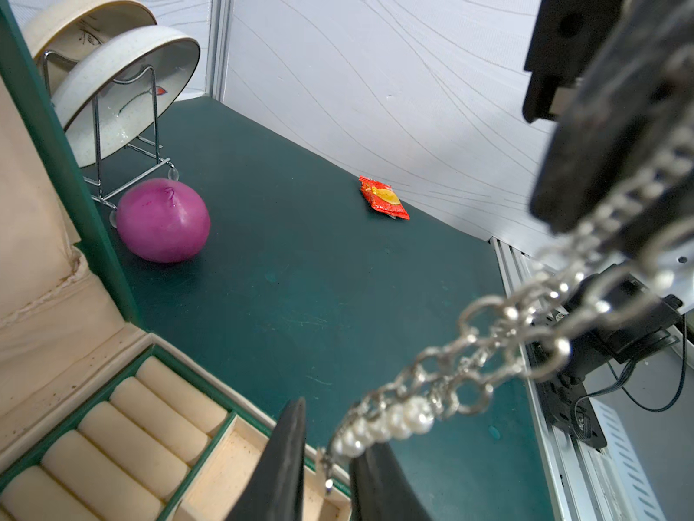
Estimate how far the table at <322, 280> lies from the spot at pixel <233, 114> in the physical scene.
The segment joining the spot at pixel <233, 114> and the table at <322, 280> has a length of 18.0 inches.
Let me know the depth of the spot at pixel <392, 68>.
Looking through the camera, the spot at pixel <392, 68> is about 22.1 inches away.
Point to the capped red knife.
I don't see the capped red knife anywhere in the frame.
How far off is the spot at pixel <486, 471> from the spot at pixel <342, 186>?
The direct distance between the spot at pixel <342, 186> and the spot at pixel <486, 471> works out to 17.8 inches.
